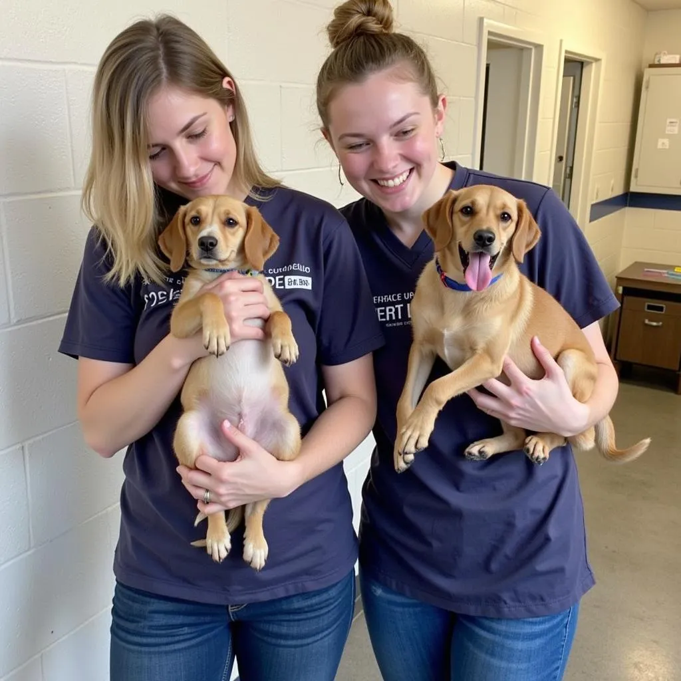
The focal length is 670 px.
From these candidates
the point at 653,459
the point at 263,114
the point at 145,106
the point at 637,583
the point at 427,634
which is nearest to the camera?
the point at 145,106

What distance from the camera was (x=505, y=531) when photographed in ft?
4.15

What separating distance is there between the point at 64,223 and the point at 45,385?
1.28 ft

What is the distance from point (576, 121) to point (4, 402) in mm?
4959

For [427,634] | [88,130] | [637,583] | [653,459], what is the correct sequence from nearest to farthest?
[427,634] < [88,130] < [637,583] < [653,459]

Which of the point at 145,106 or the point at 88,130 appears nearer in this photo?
the point at 145,106

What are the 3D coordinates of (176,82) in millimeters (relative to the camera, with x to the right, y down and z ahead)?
(-286, -450, 1167)

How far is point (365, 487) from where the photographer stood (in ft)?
4.93

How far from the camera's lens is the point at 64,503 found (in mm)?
1708

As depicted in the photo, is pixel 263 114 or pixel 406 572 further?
pixel 263 114

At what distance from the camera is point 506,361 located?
4.29 ft

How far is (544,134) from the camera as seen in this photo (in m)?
4.35

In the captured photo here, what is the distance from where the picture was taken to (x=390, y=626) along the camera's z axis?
1.38 m

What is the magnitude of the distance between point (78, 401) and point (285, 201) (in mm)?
554

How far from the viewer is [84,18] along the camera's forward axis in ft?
5.11

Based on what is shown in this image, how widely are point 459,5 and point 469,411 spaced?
2.53 m

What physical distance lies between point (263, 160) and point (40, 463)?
1.17 metres

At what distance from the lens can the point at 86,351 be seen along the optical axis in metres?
1.22

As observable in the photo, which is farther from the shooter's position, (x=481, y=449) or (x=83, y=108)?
(x=83, y=108)

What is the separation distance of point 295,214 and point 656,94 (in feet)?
18.7

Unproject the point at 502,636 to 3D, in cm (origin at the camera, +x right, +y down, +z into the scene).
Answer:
(30, 55, 125)

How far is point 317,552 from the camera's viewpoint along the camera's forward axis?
123 centimetres

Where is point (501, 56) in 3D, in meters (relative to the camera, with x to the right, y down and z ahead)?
(1.00, -1.77, 4.17)
